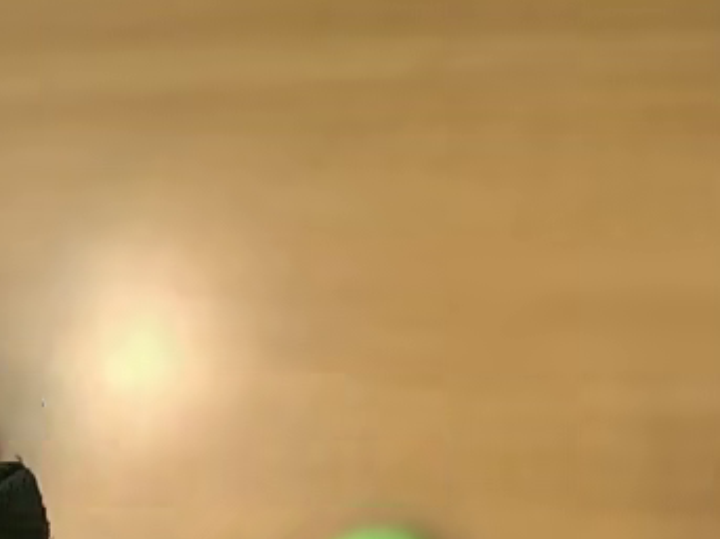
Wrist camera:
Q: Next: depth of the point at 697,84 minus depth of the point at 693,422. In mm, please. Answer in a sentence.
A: The point at 697,84 is farther from the camera than the point at 693,422 by 74 millimeters.
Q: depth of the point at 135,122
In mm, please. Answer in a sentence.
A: Looking through the camera, the point at 135,122 is about 425 millimeters away.
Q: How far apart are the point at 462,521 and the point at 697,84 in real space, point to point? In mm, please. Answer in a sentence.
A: The real-world distance between the point at 462,521 and the point at 697,84 is approximately 240 millimeters.
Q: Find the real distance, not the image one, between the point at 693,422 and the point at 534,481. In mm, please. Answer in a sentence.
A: The Euclidean distance from the point at 693,422 to the point at 534,481 measures 67 millimeters.
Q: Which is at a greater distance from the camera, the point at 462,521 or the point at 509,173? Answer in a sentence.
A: In terms of distance to the camera, between the point at 462,521 and the point at 509,173 the larger belongs to the point at 509,173.
